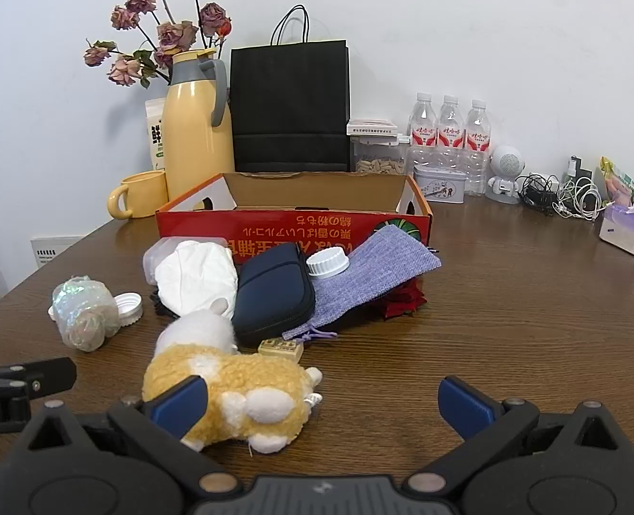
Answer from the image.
the spot at (x=426, y=185) observed depth (cm) = 68.0
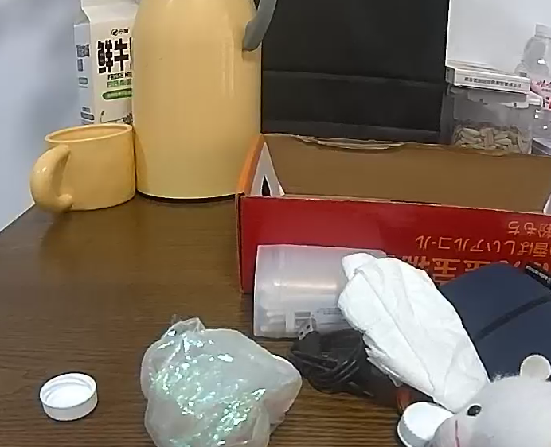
the spot at (x=438, y=219) observed depth (cm) = 37.9
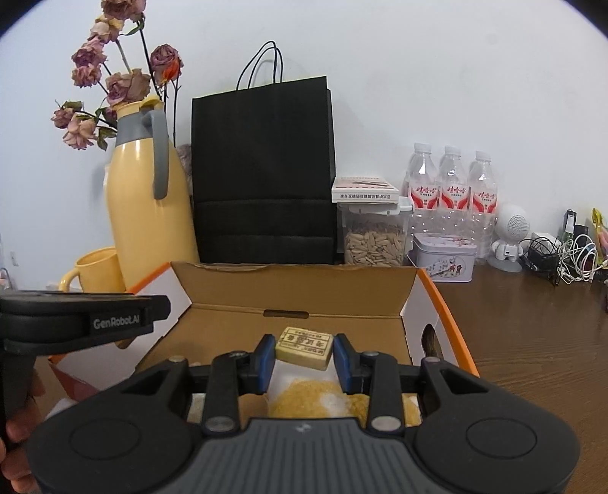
the spot at (x=300, y=150) observed depth (cm) = 41.0
